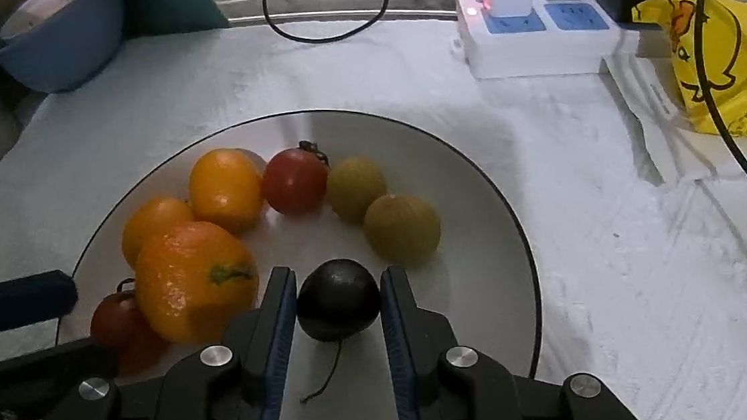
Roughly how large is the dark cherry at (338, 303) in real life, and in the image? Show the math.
Real size ≈ 2.3 cm
Opposite edges: (309, 274), (364, 329)
Apparent size = √((364 − 309)² + (329 − 274)²) = 78 px
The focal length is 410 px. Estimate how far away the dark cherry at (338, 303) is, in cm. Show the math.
Distance = focal length × real size / apparent size = 410 × 2.3 / 78 = 12.1 cm
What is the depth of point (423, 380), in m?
0.072
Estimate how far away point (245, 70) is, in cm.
27.9
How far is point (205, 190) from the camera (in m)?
0.159
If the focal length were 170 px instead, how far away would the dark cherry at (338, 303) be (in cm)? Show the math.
Distance = focal length × real size / apparent size = 170 × 2.3 / 78 = 5.0 cm
